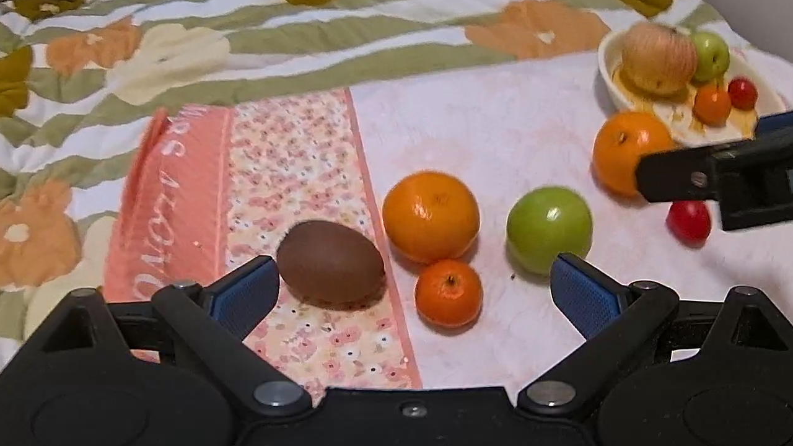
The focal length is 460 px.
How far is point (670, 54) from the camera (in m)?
0.35
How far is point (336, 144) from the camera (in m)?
0.36
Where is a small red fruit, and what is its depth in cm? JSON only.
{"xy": [689, 222], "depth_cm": 27.7}
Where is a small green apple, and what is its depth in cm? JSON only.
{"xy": [548, 222], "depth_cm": 25.3}
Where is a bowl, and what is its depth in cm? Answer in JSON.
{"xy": [676, 113], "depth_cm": 37.5}
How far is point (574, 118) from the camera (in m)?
0.38
